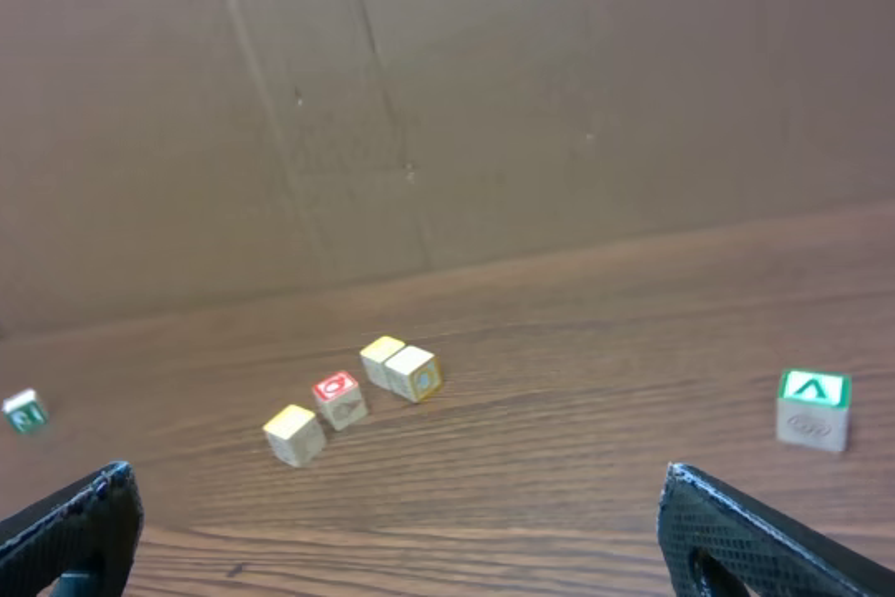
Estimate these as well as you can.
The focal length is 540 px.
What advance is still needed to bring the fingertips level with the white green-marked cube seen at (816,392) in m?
0.162 meters
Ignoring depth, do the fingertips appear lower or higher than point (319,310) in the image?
lower
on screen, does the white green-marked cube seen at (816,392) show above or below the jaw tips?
above
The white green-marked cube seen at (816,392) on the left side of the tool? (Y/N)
N
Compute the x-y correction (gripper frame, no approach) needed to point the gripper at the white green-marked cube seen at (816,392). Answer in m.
0.218 meters right and 0.090 meters down
